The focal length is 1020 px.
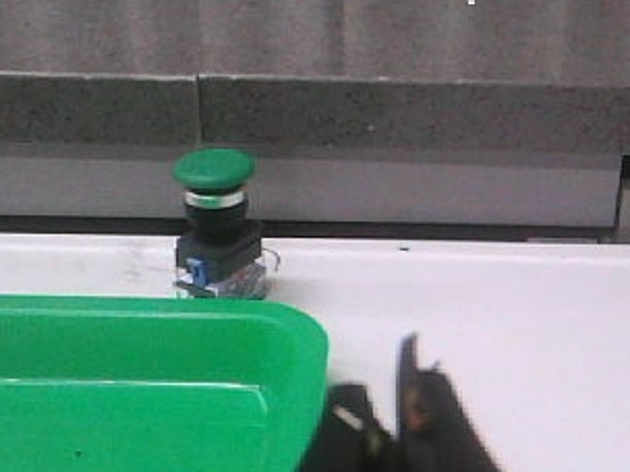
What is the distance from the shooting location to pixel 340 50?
1.847 feet

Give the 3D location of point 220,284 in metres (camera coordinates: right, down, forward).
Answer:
(-0.043, 0.022, 0.478)

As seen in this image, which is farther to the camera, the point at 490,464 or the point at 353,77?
the point at 353,77

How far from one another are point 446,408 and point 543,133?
433mm

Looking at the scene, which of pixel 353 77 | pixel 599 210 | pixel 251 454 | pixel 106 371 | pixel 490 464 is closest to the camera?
pixel 490 464

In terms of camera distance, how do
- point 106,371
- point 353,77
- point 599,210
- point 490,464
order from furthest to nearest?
point 599,210 → point 353,77 → point 106,371 → point 490,464

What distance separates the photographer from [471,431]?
9.9cm

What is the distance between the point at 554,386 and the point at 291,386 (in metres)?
0.120

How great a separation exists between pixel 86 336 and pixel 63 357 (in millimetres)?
13

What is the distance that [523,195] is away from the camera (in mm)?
553

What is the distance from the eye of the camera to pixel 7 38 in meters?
0.586

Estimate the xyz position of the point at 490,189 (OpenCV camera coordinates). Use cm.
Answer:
(9.6, -2.5, 55.3)

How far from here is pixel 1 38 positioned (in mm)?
586

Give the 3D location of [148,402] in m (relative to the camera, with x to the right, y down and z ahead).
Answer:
(-0.068, 0.068, 0.430)

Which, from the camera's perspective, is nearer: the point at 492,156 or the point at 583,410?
the point at 583,410

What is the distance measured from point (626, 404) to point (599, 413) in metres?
0.013

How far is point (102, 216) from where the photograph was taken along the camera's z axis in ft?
1.906

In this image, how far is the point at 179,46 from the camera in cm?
56.8

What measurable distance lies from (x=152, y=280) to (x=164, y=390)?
0.102m

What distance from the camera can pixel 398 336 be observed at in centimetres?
47.5

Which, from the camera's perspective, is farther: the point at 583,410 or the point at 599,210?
the point at 599,210

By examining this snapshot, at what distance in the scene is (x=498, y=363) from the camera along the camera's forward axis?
455 mm

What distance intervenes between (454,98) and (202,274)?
15.6cm
